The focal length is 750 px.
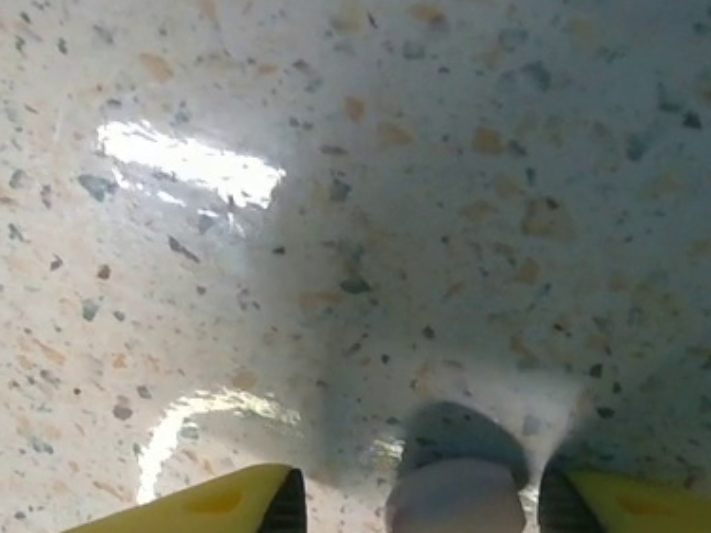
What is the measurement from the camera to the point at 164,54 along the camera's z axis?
7.6 centimetres

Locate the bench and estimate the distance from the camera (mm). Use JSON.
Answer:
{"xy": [378, 46], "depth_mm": 69}

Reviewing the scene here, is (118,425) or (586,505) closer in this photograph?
(586,505)

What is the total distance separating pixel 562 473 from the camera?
0.284 feet

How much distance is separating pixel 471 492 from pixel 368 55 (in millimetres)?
53

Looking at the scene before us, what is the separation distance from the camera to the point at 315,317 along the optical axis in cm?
8.7

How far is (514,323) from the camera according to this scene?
0.080 meters

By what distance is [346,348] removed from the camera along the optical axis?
8.8 centimetres

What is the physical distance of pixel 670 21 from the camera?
0.060 m

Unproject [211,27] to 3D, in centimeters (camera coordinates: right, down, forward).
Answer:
(-1.4, -2.3, 7.3)

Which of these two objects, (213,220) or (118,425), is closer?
(213,220)

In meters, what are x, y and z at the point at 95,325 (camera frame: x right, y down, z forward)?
(-0.033, 0.007, 0.099)

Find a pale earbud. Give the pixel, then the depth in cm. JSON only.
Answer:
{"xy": [454, 511], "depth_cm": 9.0}

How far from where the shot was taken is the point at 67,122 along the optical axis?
84mm

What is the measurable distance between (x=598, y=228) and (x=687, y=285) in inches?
0.42

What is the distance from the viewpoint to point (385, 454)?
0.095m

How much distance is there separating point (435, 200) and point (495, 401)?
0.026 m

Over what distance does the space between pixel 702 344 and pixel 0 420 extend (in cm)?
9.8
